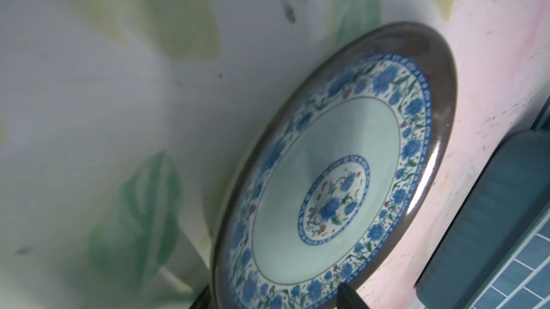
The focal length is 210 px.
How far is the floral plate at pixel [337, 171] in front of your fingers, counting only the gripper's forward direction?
About 2.7 centimetres along the axis.
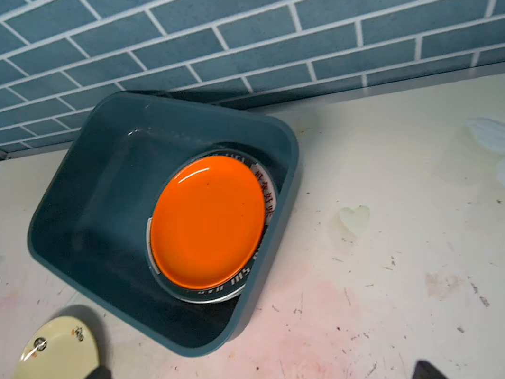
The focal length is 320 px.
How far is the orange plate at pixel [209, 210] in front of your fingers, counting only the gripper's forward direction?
About 28.6 centimetres along the axis.
